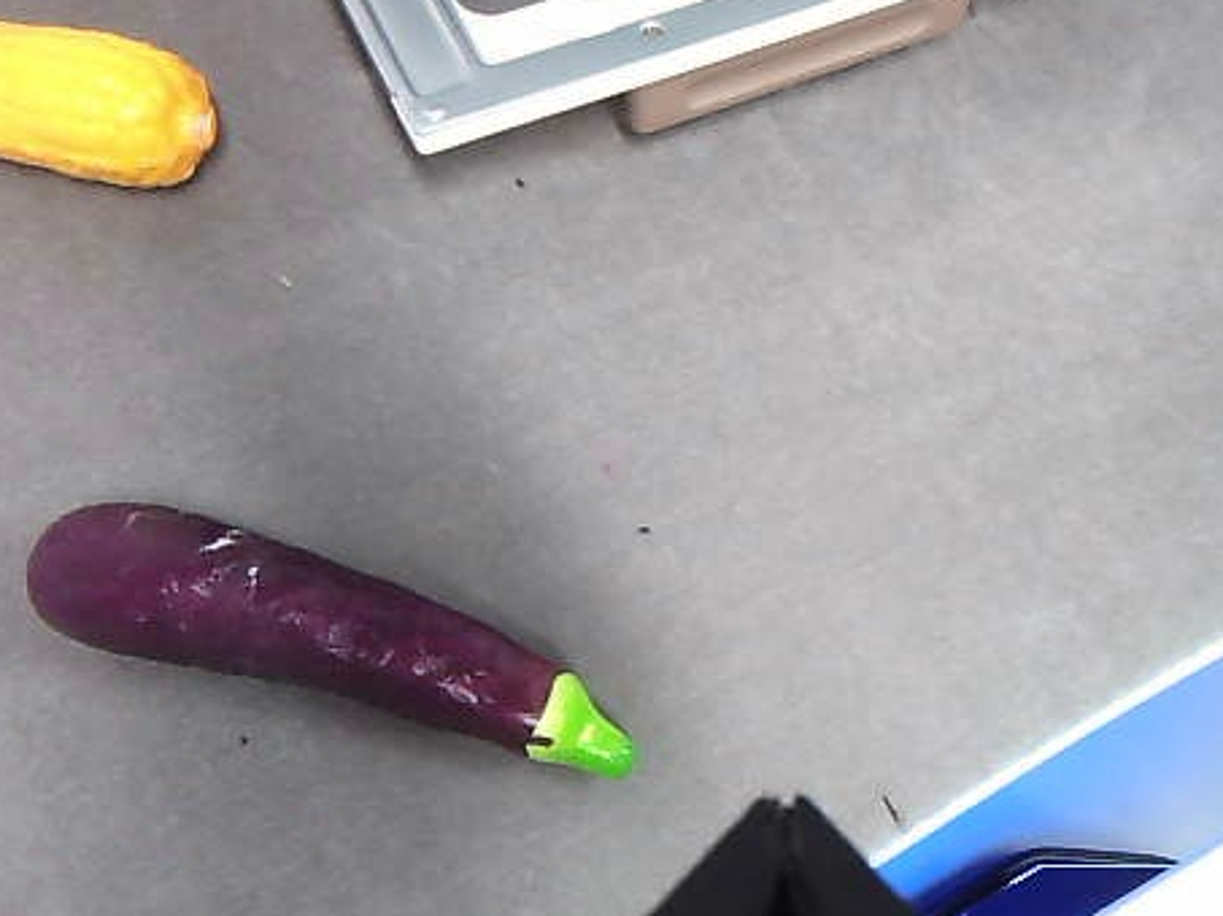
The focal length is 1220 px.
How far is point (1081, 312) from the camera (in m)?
0.434
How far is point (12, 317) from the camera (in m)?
0.387
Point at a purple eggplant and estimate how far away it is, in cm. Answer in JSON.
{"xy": [317, 633], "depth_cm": 32.1}
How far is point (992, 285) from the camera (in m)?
0.434
